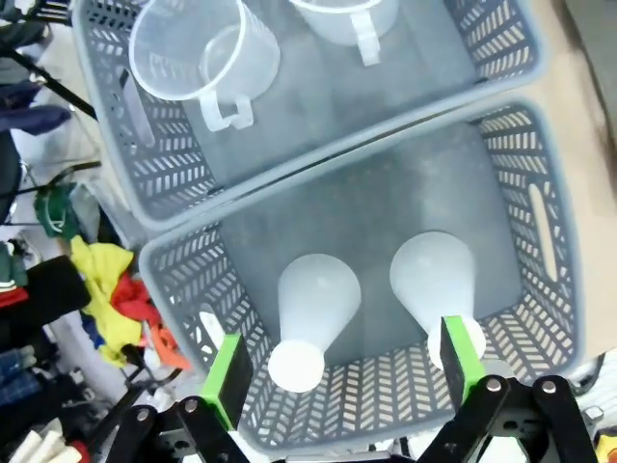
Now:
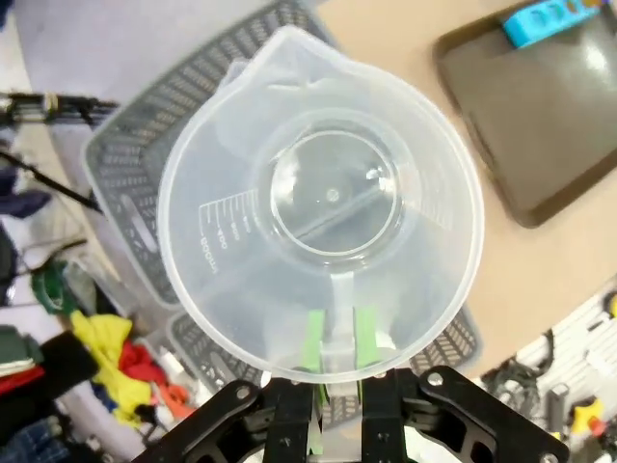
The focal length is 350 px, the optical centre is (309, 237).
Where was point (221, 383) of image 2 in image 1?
[208, 352]
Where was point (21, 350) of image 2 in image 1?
[5, 270]
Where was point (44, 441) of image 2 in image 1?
[14, 372]
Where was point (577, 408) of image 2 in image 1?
[603, 436]
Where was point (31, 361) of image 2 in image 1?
[12, 283]
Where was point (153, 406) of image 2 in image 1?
[142, 348]
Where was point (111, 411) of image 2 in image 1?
[97, 347]
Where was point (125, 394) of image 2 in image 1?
[114, 331]
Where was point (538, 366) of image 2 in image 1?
[580, 382]
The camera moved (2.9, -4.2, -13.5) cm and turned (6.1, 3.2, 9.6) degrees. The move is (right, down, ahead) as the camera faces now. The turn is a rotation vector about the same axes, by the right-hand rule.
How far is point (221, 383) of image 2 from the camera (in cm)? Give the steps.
Match in image 1: (208, 352)
Lens distortion: too large to triangulate
Estimated depth ≈ 40.3 cm
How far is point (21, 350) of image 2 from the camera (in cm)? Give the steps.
Match in image 1: (5, 270)
Lens distortion: too large to triangulate
Estimated depth ≈ 78.1 cm
